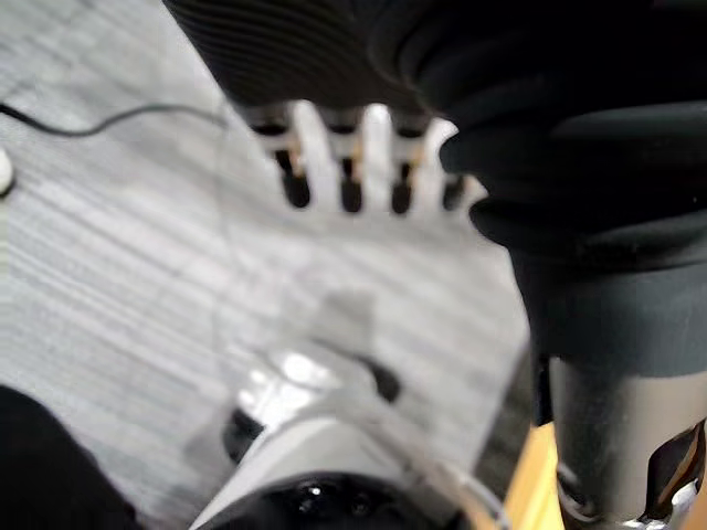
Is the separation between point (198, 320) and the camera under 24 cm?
No.
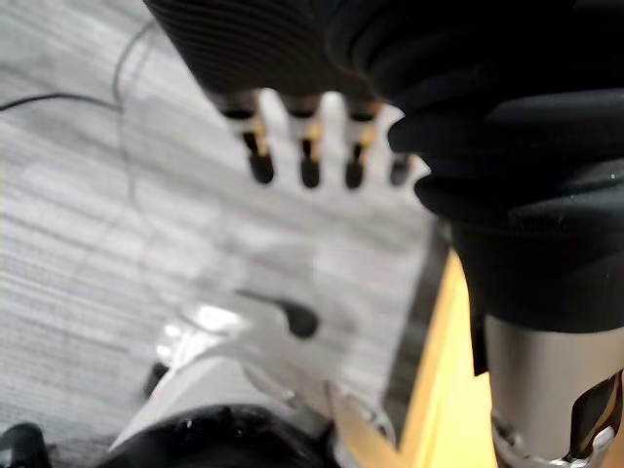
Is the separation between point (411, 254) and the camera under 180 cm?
Yes.
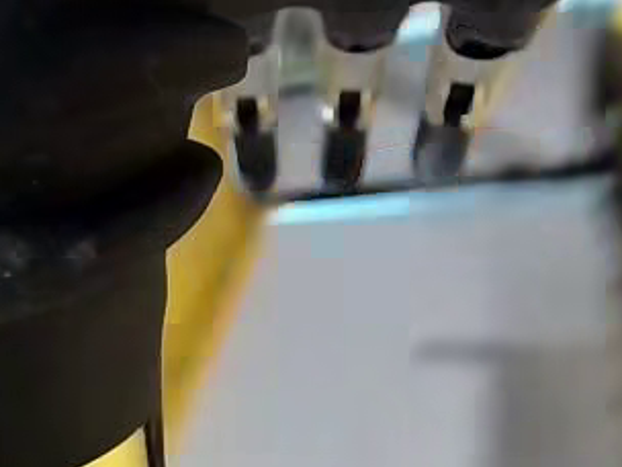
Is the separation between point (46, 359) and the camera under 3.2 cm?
No.
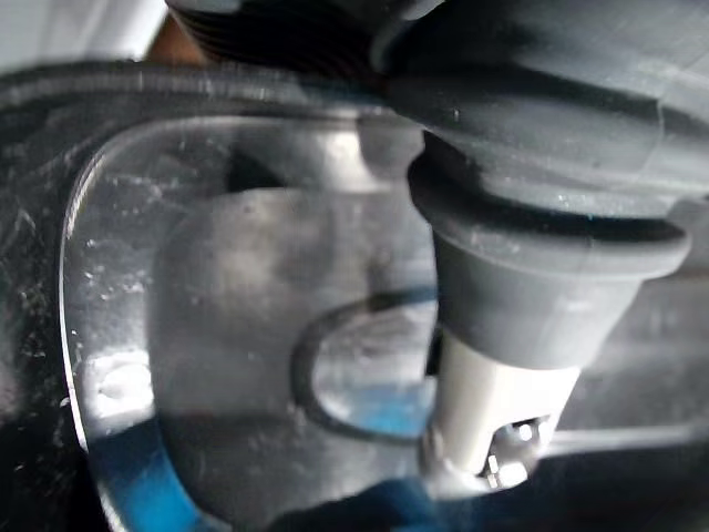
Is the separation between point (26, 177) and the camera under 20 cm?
Yes.
